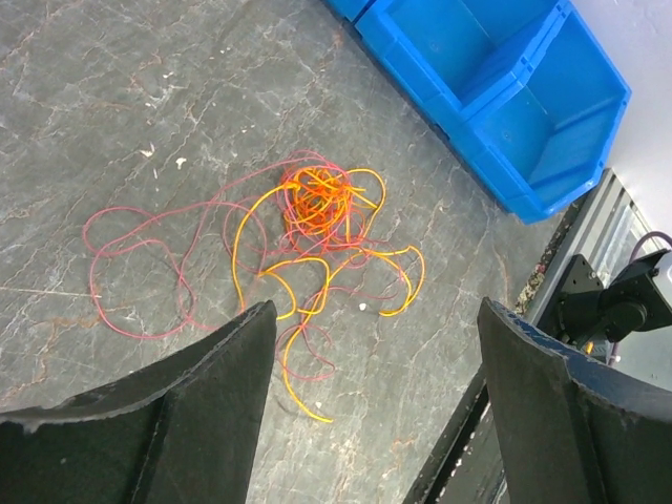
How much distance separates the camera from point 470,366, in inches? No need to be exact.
19
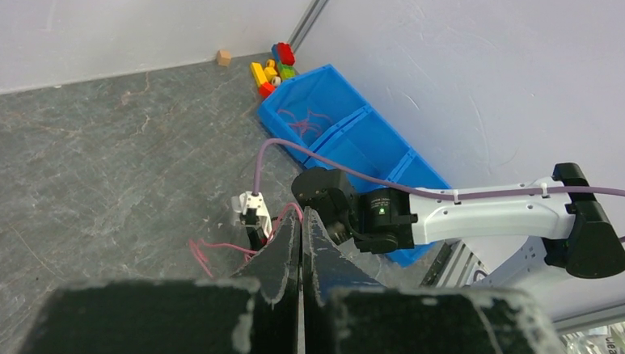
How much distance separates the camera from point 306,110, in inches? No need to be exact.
36
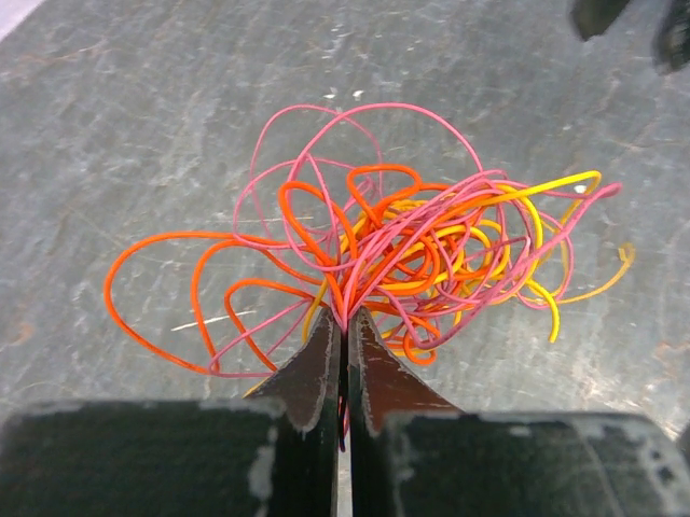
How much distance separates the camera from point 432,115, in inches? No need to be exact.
16
